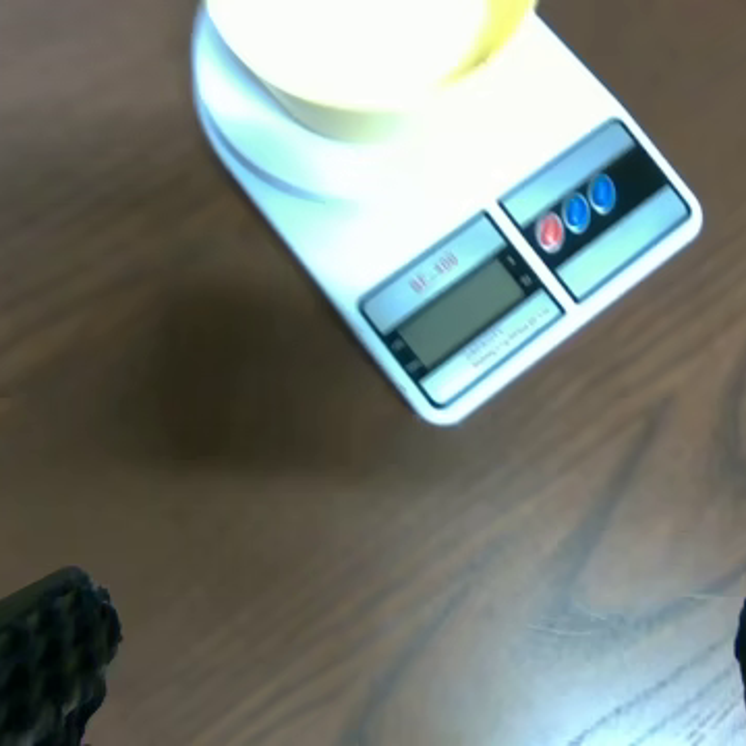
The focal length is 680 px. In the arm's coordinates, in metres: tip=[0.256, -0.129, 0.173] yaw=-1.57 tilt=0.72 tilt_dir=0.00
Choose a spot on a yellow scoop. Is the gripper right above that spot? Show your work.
Yellow scoop: at (353, 61)
Going straight down, the gripper lands at: (423, 573)
Gap right in the picture ≈ -0.031 m
Gap up in the picture ≈ 0.200 m
Picture right, in the arm's axes = (cos(yaw), sin(yaw)) = (cos(-1.57), sin(-1.57)) = (0.001, -1.000)
Picture up, in the arm's axes = (-sin(yaw), cos(yaw)) = (1.000, 0.001)
Move = gap right * picture right + gap up * picture up = -0.031 * (0.001, -1.000) + 0.200 * (1.000, 0.001) = (0.200, 0.031) m
Target = tip + move = (0.256, -0.129) + (0.200, 0.031) = (0.456, -0.098) m
Length of the move = sqrt(0.200^2 + 0.031^2) = 0.202 m
Lined up (within 0.02 m)? 0.202 >= 0.02, so no
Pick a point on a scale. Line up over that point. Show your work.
Scale: at (473, 228)
Going straight down, the gripper lands at: (423, 573)
Gap right in the picture ≈ 0.019 m
Gap up in the picture ≈ 0.138 m
Picture right, in the arm's axes = (cos(yaw), sin(yaw)) = (cos(-1.57), sin(-1.57)) = (0.001, -1.000)
Picture up, in the arm's axes = (-sin(yaw), cos(yaw)) = (1.000, 0.001)
Move = gap right * picture right + gap up * picture up = 0.019 * (0.001, -1.000) + 0.138 * (1.000, 0.001) = (0.138, -0.019) m
Target = tip + move = (0.256, -0.129) + (0.138, -0.019) = (0.394, -0.148) m
Length of the move = sqrt(0.138^2 + (-0.019)^2) = 0.139 m
Lined up to begin with (within 0.02 m)? 0.139 >= 0.02, so no
